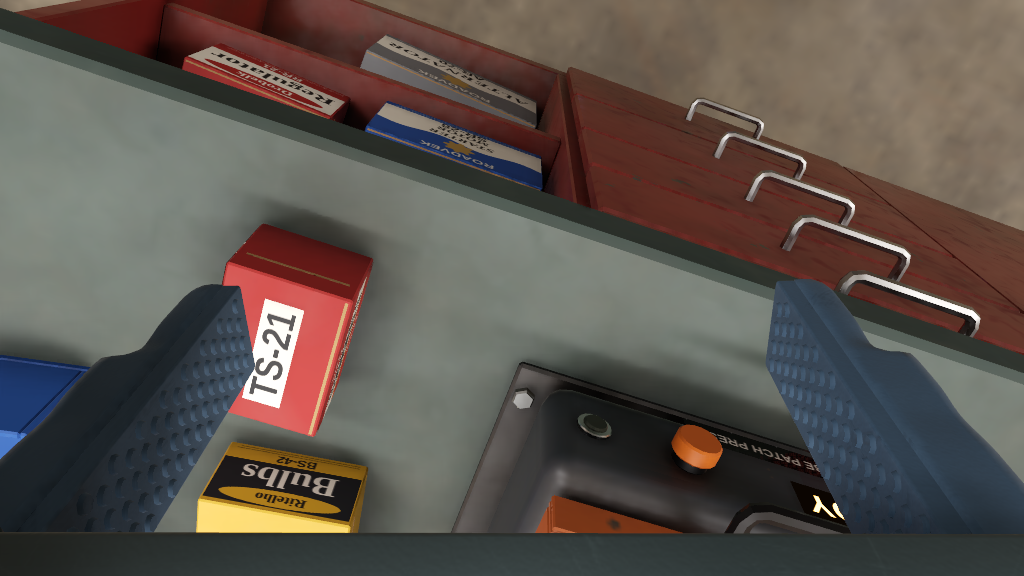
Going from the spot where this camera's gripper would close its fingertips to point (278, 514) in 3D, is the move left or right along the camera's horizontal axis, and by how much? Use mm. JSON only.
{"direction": "left", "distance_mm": 133}

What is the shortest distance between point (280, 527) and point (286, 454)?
0.178 feet

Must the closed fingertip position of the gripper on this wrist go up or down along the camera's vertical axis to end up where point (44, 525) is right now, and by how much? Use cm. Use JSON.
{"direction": "down", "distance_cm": 2.2}

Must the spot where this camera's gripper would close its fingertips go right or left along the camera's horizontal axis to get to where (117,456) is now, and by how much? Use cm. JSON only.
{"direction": "left", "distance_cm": 5.5}

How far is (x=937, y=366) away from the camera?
46.3cm

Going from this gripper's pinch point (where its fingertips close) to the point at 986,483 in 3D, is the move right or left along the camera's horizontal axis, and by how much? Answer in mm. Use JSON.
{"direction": "right", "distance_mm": 61}

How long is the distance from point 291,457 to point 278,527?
5.1 centimetres

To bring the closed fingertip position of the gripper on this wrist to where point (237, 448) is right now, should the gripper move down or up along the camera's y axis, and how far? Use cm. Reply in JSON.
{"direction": "down", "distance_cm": 9.3}

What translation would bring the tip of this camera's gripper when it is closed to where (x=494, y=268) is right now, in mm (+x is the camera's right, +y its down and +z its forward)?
(-9, -19, 280)

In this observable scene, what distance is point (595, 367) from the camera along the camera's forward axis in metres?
0.469

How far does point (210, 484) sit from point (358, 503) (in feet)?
0.284

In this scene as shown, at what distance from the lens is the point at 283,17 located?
1.152 meters

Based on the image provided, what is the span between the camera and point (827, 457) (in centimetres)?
13.0

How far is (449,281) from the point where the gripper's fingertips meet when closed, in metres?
0.287

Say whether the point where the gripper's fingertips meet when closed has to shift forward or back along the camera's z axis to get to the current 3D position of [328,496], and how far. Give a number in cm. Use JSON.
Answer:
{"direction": "forward", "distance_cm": 30.9}

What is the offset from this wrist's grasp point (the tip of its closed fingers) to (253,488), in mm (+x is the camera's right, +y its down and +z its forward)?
(-152, 111, 302)

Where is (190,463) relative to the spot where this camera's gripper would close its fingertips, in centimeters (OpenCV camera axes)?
(-5.5, 2.3, -2.7)

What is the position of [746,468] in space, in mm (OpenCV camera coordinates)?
(133, 102, 445)

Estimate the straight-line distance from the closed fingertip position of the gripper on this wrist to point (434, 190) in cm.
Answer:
27.2

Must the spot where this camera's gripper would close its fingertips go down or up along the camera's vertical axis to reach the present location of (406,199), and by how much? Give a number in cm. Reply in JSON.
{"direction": "up", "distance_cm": 5.6}
